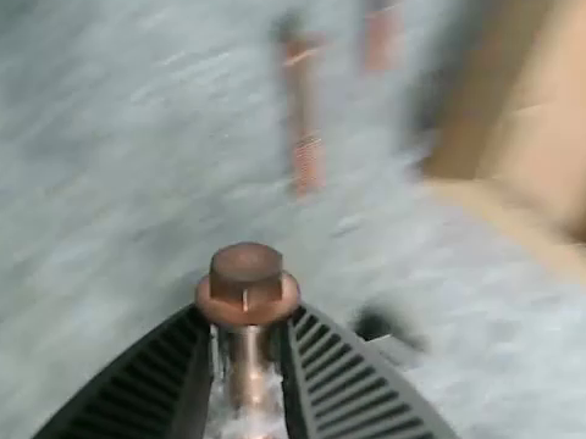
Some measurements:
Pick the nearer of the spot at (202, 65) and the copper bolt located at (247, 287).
The copper bolt located at (247, 287)

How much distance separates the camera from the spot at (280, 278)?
About 111 millimeters

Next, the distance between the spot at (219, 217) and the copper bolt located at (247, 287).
About 145 millimeters

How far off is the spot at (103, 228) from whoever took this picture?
About 228 millimeters

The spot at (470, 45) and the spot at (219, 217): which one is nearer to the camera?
The spot at (219, 217)

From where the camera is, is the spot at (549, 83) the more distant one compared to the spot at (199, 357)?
Yep

